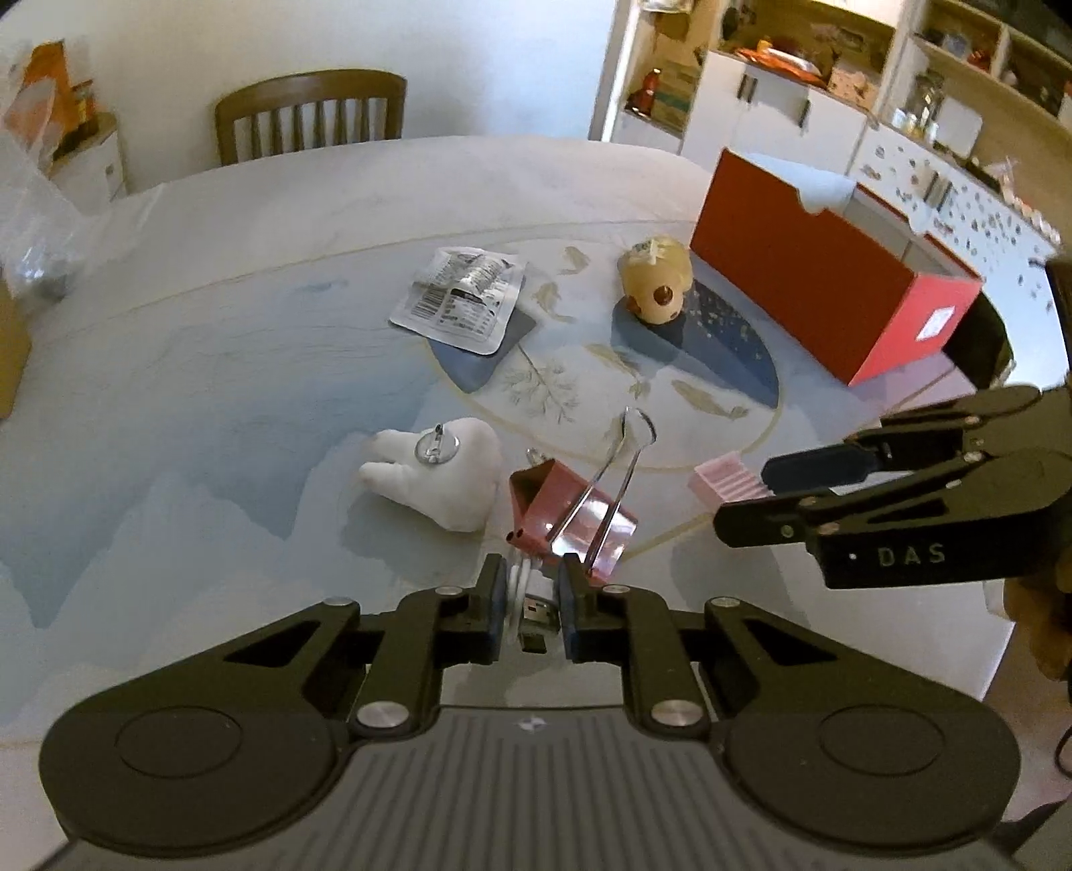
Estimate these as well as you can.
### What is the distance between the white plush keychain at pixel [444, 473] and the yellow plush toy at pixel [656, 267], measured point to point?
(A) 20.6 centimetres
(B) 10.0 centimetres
(A)

